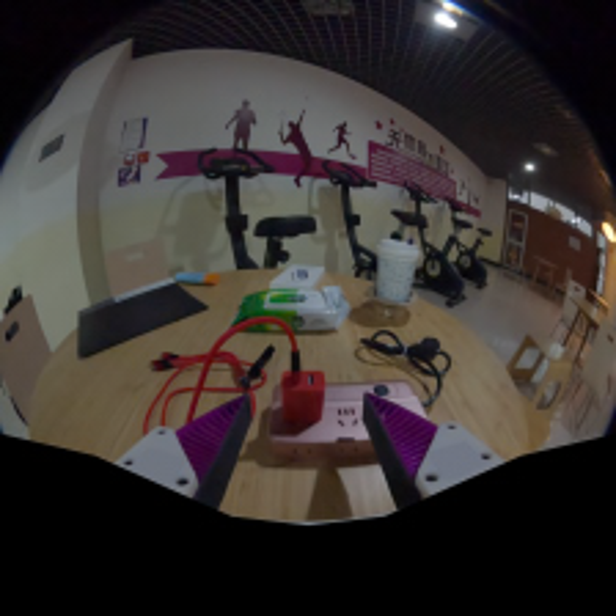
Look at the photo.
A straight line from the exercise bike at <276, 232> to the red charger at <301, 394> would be 92 centimeters long.
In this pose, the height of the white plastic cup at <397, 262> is 15 centimeters.
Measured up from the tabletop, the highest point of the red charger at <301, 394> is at 8 centimeters.
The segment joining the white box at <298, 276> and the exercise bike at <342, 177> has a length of 163 centimeters.
